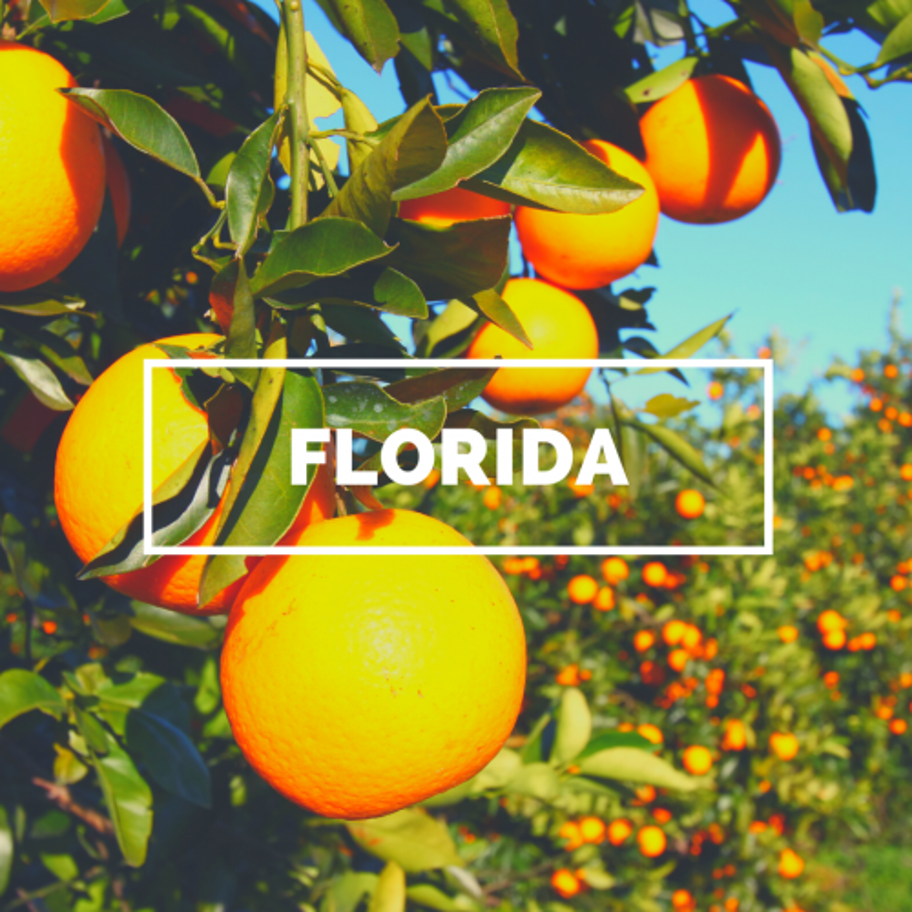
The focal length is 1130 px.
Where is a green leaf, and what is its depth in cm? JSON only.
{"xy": [265, 484], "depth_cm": 32.3}
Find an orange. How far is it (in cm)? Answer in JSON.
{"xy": [371, 666], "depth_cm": 33.3}
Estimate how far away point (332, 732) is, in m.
0.334
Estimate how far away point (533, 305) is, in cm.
47.6
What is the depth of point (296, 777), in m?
0.345
